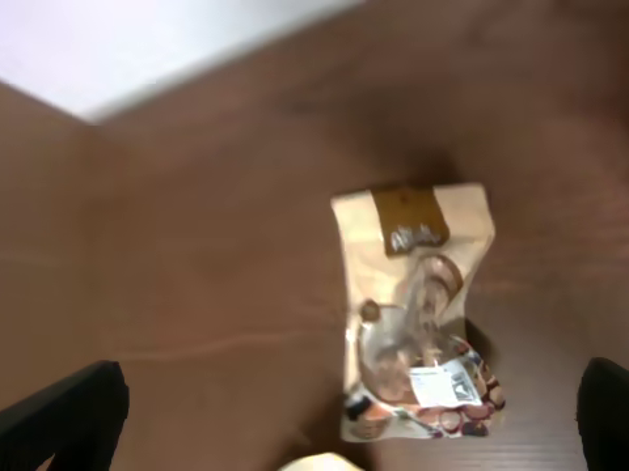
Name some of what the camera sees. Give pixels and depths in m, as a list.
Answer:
- brown packet (413, 314): 0.373 m

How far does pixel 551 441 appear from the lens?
1.128 ft

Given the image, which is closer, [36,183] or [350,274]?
[350,274]

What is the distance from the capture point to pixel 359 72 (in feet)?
1.55

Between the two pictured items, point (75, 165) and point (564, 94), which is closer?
point (564, 94)

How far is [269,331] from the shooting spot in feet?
1.51

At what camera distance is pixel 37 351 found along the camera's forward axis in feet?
1.64

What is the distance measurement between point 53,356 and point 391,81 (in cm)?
50.6

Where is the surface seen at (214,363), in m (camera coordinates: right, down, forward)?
(-0.112, 0.144, 0.481)

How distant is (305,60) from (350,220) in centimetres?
20.7

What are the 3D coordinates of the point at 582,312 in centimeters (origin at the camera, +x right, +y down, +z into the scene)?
(22.7, 6.5, 35.1)

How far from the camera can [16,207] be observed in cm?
51.6

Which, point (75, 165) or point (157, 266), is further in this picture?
point (75, 165)

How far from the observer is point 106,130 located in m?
0.61

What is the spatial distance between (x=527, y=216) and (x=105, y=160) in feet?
1.78

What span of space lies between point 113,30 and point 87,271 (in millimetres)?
306

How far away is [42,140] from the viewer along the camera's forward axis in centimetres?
56.0

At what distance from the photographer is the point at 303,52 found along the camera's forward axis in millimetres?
505
